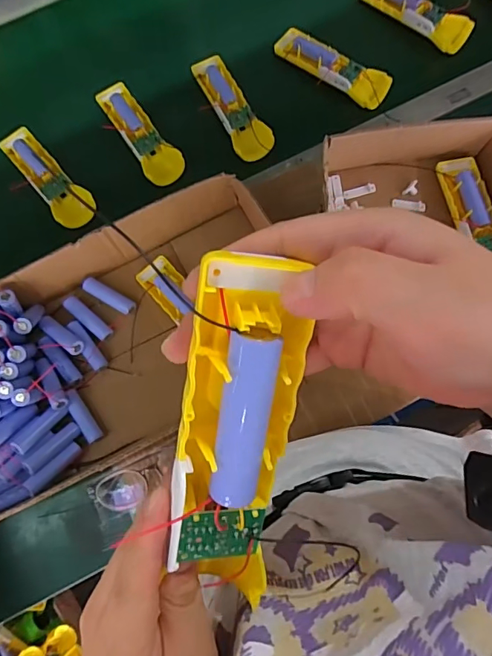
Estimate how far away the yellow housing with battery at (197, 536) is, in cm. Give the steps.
Edges: (262, 255), (219, 577)
True span ≈ 12.1 cm
Span in the image = √((262 - 219)² + (577 - 255)²) = 325 px
Focal length ≈ 460 px
Distance from the camera = focal length × true span / span in the image = 460 × 12.1 / 325 = 17.1 cm
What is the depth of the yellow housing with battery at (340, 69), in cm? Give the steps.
Edges: (276, 41), (386, 96)
True span ≈ 16.5 cm
Span in the image = √((386 - 276)² + (96 - 41)²) = 123 px
Distance from the camera = focal length × true span / span in the image = 460 × 16.5 / 123 = 61.7 cm
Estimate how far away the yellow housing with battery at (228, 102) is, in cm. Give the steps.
Edges: (208, 58), (262, 158)
True span ≈ 15.0 cm
Span in the image = √((262 - 208)² + (158 - 58)²) = 114 px
Distance from the camera = focal length × true span / span in the image = 460 × 15.0 / 114 = 60.5 cm
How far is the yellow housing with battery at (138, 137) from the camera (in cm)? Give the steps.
Edges: (112, 86), (175, 182)
True span ≈ 15.2 cm
Span in the image = √((175 - 112)² + (182 - 86)²) = 115 px
Distance from the camera = focal length × true span / span in the image = 460 × 15.2 / 115 = 60.8 cm
